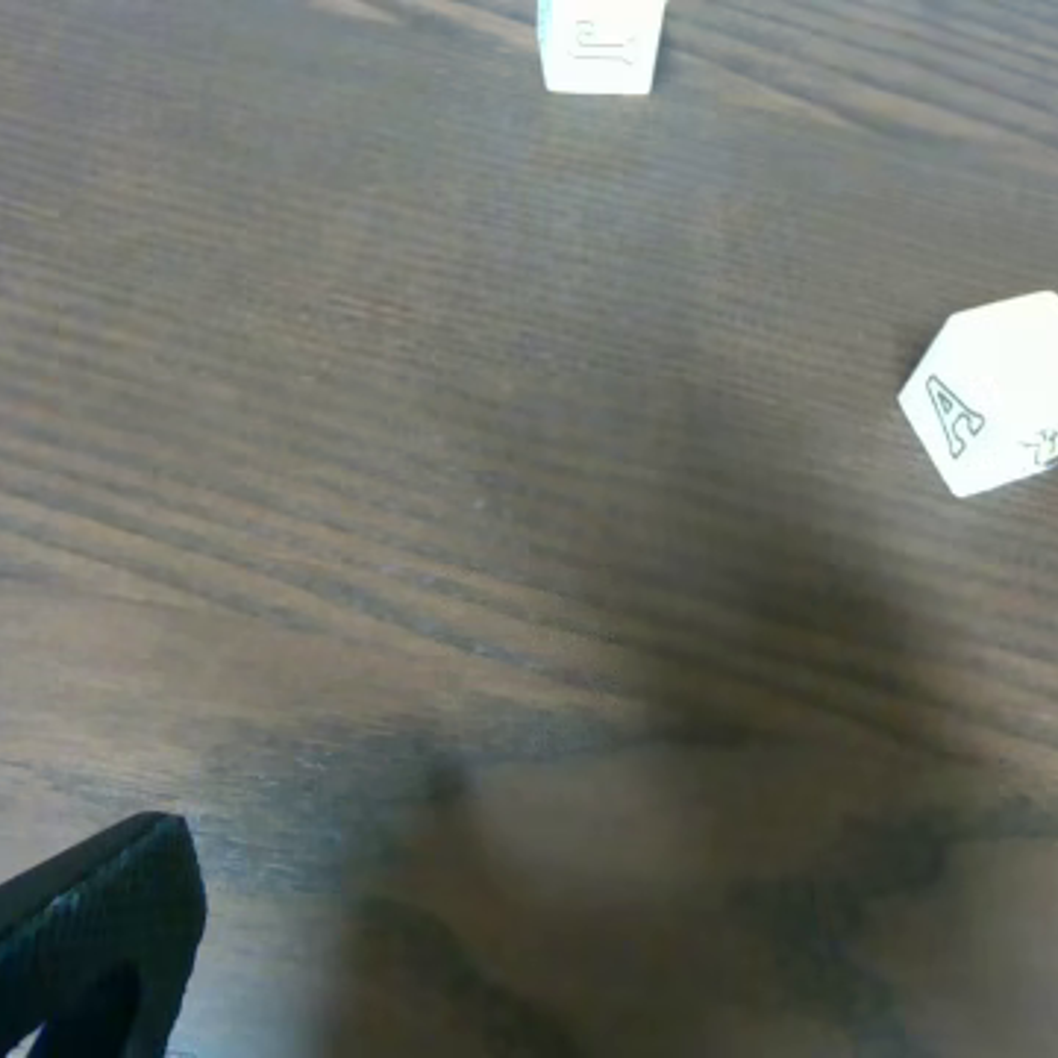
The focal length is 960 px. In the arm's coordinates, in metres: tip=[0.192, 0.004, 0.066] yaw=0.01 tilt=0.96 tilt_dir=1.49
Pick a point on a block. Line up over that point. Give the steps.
Block: pixel (1012, 392)
Going straight down, the gripper lands at: (560, 943)
Error right in the picture ≈ 0.086 m
Error up in the picture ≈ 0.103 m
Picture right, in the arm's axes = (cos(yaw), sin(yaw)) = (cos(0.01), sin(0.01)) = (1.000, 0.010)
Picture up, in the arm's axes = (-sin(yaw), cos(yaw)) = (-0.010, 1.000)
Move = error right · picture right + error up · picture up = 0.086 · (1.000, 0.010) + 0.103 · (-0.010, 1.000) = (0.085, 0.104) m
New position = tip + move = (0.192, 0.004) + (0.085, 0.104) = (0.277, 0.108) m
Distance to move = √(0.085² + 0.104²) = 0.134 m
Already lined up (within 0.02 m)? 0.134 ≥ 0.02, so no
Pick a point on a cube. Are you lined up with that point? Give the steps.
Cube: pixel (595, 60)
Going straight down, the gripper lands at: (560, 943)
Error right in the picture ≈ -0.002 m
Error up in the picture ≈ 0.217 m
Picture right, in the arm's axes = (cos(yaw), sin(yaw)) = (cos(0.01), sin(0.01)) = (1.000, 0.010)
Picture up, in the arm's axes = (-sin(yaw), cos(yaw)) = (-0.010, 1.000)
Move = error right · picture right + error up · picture up = -0.002 · (1.000, 0.010) + 0.217 · (-0.010, 1.000) = (-0.004, 0.217) m
New position = tip + move = (0.192, 0.004) + (-0.004, 0.217) = (0.188, 0.221) m
Distance to move = √((-0.004)² + 0.217²) = 0.217 m
Lined up (within 0.02 m)? 0.217 ≥ 0.02, so no
